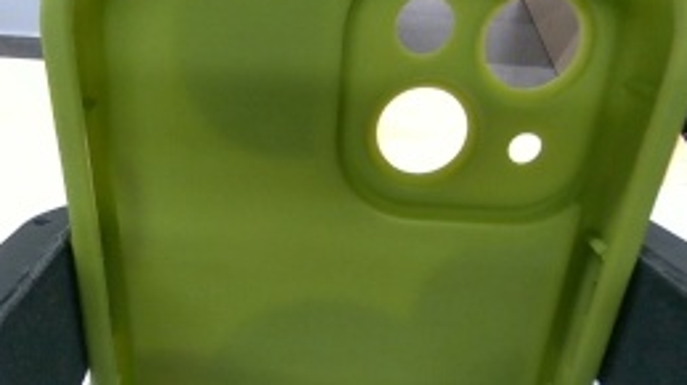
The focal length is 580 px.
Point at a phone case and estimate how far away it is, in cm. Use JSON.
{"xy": [343, 277], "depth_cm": 8.8}
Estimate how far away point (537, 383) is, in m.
0.092
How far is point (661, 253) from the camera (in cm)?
8.0
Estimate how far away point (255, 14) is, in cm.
7.4
